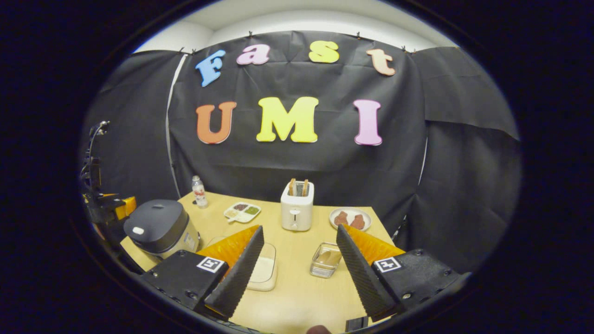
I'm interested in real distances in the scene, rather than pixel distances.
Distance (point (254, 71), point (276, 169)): 771 mm
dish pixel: (263, 272)
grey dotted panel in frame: NO
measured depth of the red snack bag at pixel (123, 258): not in the image
